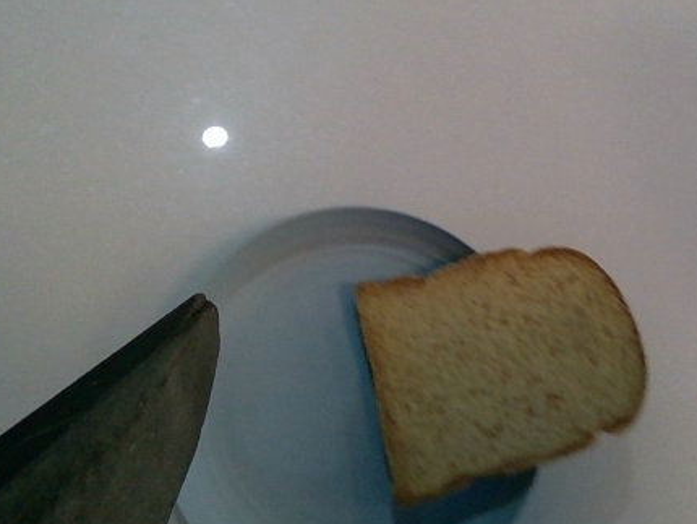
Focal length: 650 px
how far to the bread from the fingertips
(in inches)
That's about 9.2 in.
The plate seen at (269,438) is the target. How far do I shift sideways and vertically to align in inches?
Move the gripper 3.4 in left and 7.9 in down.
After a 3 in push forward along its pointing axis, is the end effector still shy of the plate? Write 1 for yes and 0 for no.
1
